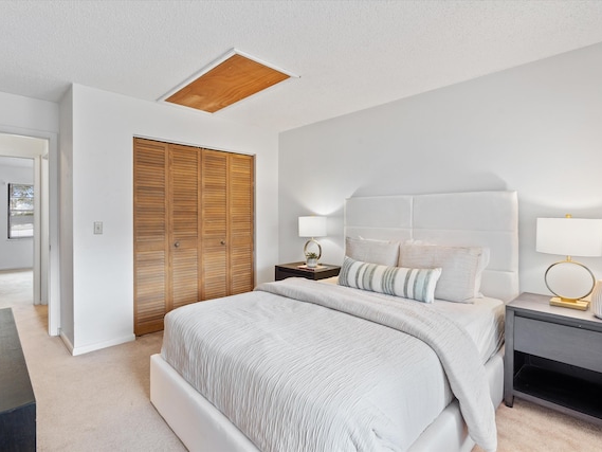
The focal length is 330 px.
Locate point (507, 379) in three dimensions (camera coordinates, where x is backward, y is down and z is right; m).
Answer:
(-2.11, 0.99, 1.33)

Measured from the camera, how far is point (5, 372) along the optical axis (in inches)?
54.1

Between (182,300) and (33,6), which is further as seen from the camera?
(182,300)

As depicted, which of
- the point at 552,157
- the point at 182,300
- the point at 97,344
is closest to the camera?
the point at 552,157

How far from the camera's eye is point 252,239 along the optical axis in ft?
14.3

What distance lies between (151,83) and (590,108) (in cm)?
336

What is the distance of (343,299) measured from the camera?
6.83 feet

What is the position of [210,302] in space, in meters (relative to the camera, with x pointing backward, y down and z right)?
(-2.27, 0.53, -0.63)

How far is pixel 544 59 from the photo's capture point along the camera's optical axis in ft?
7.85

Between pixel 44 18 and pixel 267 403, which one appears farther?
pixel 44 18

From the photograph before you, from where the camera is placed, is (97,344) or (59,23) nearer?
(59,23)

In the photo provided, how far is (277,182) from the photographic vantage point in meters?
4.56

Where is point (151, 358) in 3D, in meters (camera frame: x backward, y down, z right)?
(-2.14, 0.86, -0.97)

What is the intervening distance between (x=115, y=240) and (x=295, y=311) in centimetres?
210

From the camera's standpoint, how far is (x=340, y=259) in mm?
3829

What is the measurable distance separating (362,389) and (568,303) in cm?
173

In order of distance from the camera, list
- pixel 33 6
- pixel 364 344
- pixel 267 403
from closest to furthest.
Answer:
pixel 267 403 < pixel 364 344 < pixel 33 6

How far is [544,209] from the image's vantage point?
241cm

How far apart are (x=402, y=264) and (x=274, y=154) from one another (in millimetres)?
2560

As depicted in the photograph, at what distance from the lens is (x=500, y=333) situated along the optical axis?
228 centimetres

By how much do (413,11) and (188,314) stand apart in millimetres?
2199

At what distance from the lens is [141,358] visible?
286 centimetres

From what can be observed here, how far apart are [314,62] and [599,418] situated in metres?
2.83
